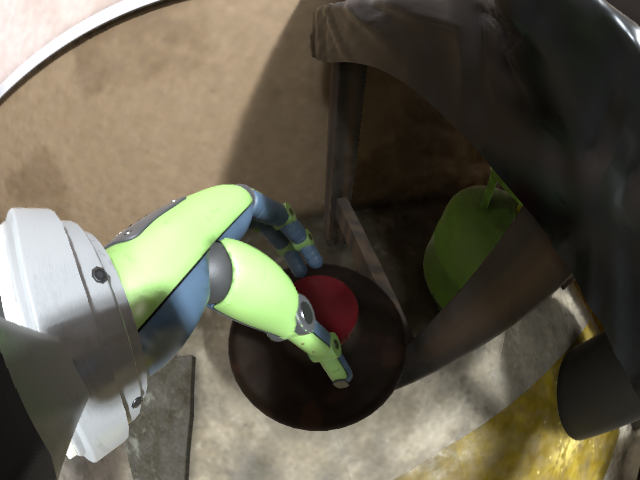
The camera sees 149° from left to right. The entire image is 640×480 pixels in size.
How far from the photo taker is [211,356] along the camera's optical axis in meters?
0.41

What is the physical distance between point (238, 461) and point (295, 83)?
67.6cm

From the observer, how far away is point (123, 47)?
229 millimetres

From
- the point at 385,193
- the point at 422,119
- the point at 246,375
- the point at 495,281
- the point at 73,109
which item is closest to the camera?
the point at 495,281

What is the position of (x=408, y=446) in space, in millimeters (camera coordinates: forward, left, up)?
(301, -153, -357)

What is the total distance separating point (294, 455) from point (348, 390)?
26.7 centimetres

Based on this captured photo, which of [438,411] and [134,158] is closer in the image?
[438,411]

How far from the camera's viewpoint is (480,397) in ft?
1.13

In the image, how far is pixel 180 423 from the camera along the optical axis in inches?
11.65

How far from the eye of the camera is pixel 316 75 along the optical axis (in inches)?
15.20

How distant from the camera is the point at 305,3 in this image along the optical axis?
27.5 cm

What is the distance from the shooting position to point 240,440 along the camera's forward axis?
1.005ft

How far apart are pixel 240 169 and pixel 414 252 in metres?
0.46

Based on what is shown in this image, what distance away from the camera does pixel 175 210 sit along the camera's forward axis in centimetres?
7.5

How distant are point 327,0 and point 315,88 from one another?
177 millimetres

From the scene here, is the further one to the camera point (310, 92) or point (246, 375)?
point (310, 92)

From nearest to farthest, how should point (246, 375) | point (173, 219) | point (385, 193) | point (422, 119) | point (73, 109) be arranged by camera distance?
point (173, 219), point (246, 375), point (73, 109), point (422, 119), point (385, 193)

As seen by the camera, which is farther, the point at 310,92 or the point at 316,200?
the point at 316,200

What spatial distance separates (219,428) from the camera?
1.037 feet

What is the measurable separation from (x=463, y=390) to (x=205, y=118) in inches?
28.38

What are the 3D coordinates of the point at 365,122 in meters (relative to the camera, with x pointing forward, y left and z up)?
(0.486, -0.098, 0.254)

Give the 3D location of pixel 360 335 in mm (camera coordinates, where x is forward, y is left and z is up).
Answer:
(200, -35, -82)

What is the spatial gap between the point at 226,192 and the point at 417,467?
492 mm
